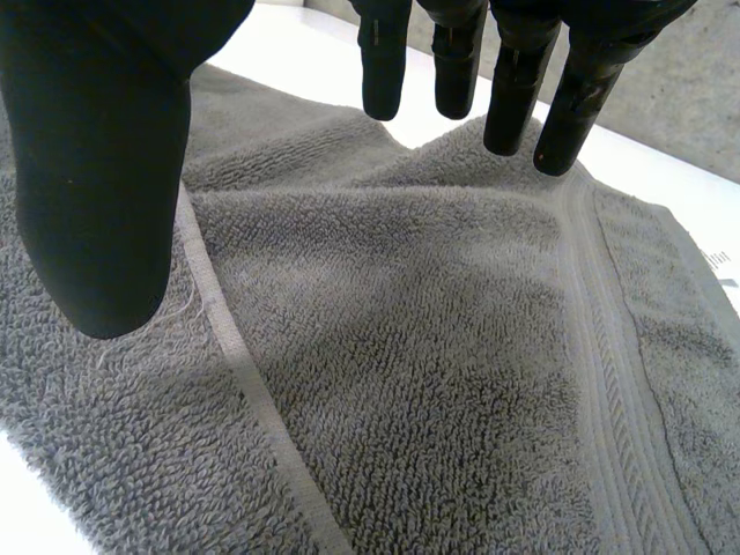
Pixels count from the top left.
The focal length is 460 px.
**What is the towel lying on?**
The towel is on a white surface.

**How far back is the spot at (426, 217) relative to the towel seen at (438, 348), as seen by the camera, in mm?**
Around 59 mm deeper.

**Need depth of the spot at (487, 347) from the camera. Answer in mm.**
187 mm, roughly.

**The spot at (400, 182) — depth, in mm?**
I'd estimate 259 mm.

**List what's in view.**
grey towel, black gripper fingers, white surface, grey wall

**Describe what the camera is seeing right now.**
A rumpled grey terry towel lies on a white surface, with black gripper fingers reaching in from the top and left.

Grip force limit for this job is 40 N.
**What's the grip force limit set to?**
The grip force limit is 40 N.

